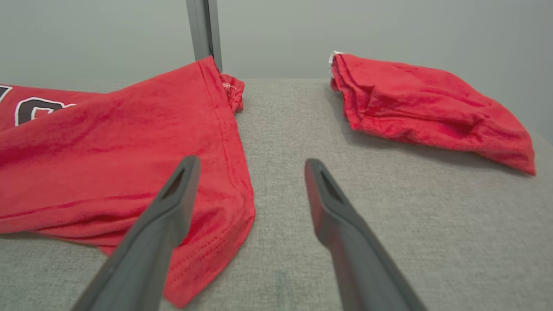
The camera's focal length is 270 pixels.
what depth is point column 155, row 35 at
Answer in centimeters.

56.9cm, roughly.

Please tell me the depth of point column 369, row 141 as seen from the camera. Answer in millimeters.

It's 247mm away.

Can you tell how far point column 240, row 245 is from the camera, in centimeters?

15.6cm or so.

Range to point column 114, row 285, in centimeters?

The depth is 5.4cm.

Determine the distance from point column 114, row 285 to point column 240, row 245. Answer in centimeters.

About 10.7cm.

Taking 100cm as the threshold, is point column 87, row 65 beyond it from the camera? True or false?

false

